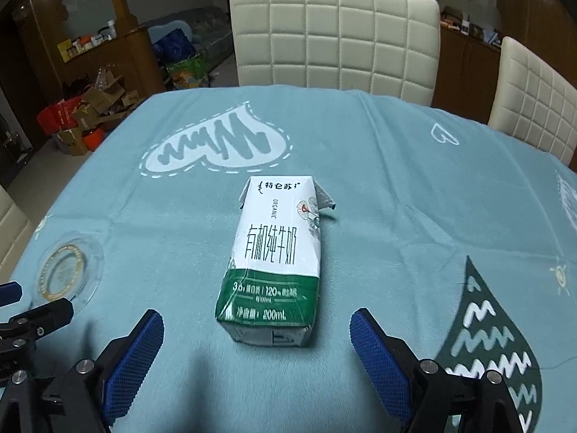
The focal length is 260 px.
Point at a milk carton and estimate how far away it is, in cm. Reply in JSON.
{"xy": [278, 263], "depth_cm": 13.0}
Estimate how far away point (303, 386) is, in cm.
12.8
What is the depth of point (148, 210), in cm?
21.8
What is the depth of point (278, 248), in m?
0.13
